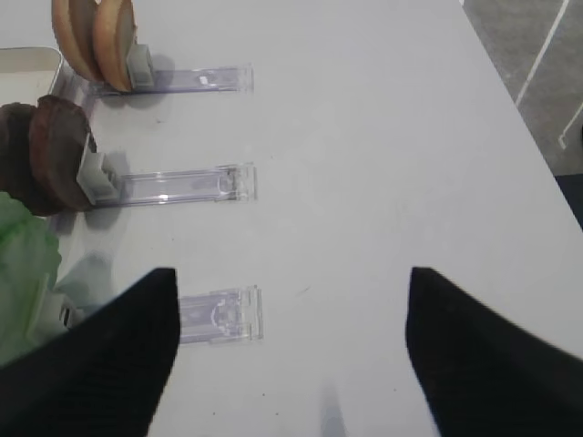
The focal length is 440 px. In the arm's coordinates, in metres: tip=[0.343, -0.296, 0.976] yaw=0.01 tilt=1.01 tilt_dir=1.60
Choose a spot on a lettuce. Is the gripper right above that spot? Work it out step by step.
Lettuce: pixel (23, 273)
Where the gripper would land: (298, 429)
Error right in the picture: about -0.144 m
Error up in the picture: about 0.059 m
Picture right, in the arm's axes = (cos(yaw), sin(yaw)) = (cos(0.01), sin(0.01)) = (1.000, 0.010)
Picture up, in the arm's axes = (-sin(yaw), cos(yaw)) = (-0.010, 1.000)
Move = error right * picture right + error up * picture up = -0.144 * (1.000, 0.010) + 0.059 * (-0.010, 1.000) = (-0.145, 0.058) m
Goal = tip + move = (0.343, -0.296) + (-0.145, 0.058) = (0.198, -0.238) m
Distance to move = sqrt((-0.145)^2 + 0.058^2) = 0.156 m
Lined up (within 0.02 m)? 0.156 >= 0.02, so no
